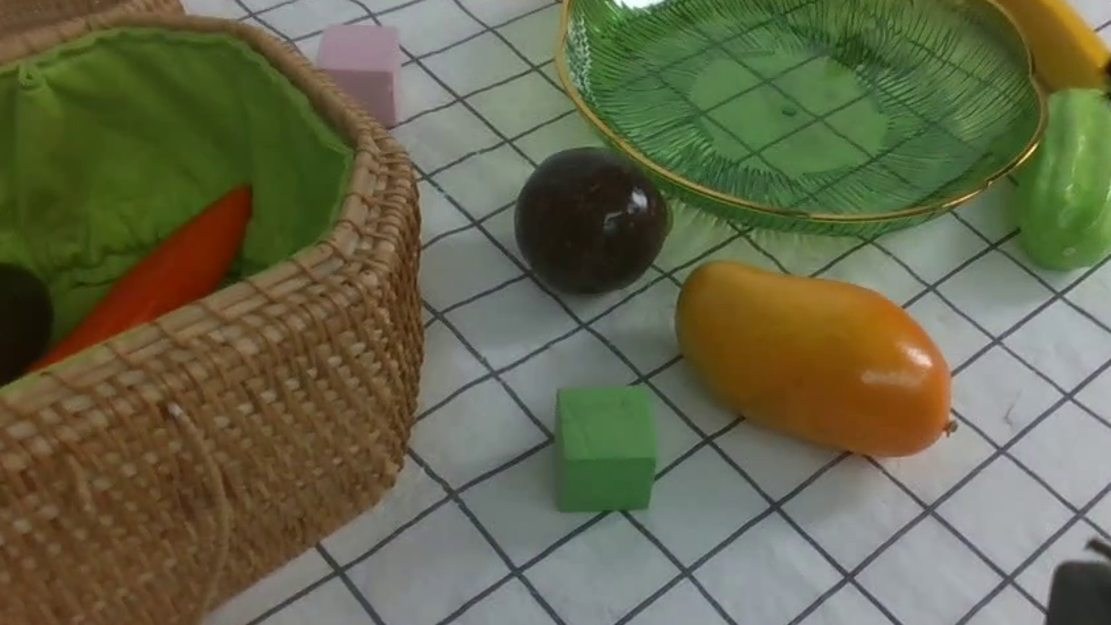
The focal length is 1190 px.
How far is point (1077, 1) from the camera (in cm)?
75.8
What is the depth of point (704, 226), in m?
0.577
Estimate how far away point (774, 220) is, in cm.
55.4
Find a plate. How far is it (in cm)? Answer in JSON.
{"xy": [805, 78], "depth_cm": 67.8}
